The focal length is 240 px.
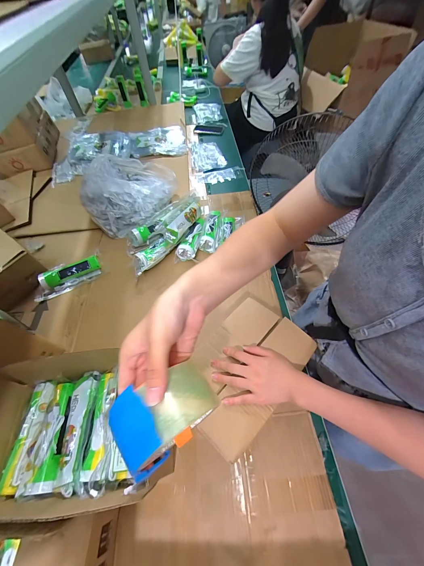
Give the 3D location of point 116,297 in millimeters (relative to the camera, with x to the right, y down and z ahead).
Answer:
(-281, 44, 698)

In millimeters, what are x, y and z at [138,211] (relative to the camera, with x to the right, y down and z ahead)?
(-255, -250, 824)

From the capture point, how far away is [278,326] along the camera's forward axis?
486 mm

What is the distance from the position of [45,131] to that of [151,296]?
1292 millimetres

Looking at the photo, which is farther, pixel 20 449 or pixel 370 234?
pixel 20 449

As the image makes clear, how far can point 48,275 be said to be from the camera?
0.712 meters

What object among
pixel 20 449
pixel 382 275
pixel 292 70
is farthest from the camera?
pixel 292 70

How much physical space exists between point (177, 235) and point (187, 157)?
683mm

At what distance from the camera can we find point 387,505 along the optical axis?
1.016 meters

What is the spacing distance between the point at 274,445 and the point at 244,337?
0.741ft

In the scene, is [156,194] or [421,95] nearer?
[421,95]

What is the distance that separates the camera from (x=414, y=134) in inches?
7.82

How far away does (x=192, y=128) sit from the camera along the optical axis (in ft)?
4.390

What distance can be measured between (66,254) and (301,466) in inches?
36.78

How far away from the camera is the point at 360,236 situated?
26.1cm

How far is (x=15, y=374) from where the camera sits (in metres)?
0.432

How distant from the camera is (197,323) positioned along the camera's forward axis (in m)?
0.254

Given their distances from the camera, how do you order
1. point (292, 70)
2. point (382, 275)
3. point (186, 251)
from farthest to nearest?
point (292, 70) > point (186, 251) > point (382, 275)

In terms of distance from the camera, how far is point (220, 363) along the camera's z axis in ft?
1.486

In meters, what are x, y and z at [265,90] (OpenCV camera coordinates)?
(0.352, -1.271, 1.565)

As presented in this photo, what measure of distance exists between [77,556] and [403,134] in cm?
63.9

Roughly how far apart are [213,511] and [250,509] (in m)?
0.068
